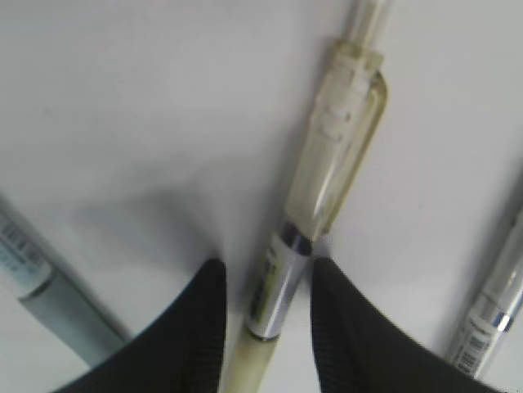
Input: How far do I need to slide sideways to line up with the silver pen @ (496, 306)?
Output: Probably 6.5 cm right.
